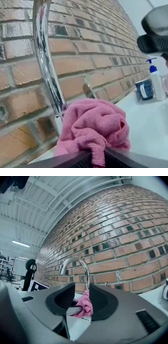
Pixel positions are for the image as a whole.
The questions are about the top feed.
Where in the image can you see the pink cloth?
(94,122)

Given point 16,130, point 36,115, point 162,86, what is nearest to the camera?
point 16,130

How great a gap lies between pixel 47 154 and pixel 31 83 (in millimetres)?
149

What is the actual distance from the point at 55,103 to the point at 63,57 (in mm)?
165

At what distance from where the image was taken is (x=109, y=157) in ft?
0.247

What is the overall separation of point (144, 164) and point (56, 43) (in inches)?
12.26

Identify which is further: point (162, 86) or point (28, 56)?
point (162, 86)

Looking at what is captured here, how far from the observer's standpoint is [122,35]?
63.9 centimetres

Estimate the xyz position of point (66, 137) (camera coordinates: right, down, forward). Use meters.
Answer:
(-0.026, 0.070, 0.110)

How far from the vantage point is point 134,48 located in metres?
0.743

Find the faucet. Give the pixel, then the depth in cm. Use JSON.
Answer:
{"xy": [43, 40], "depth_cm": 13.6}

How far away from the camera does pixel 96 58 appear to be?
355 millimetres

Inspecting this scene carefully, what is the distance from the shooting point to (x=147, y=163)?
0.155 feet

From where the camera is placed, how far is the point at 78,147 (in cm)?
9.3

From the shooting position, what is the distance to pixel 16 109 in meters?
0.157

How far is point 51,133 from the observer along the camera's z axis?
17.7 cm

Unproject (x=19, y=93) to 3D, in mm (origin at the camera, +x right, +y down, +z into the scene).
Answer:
(-129, 15, 170)

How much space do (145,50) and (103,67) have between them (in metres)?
0.273

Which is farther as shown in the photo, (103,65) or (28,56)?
(103,65)
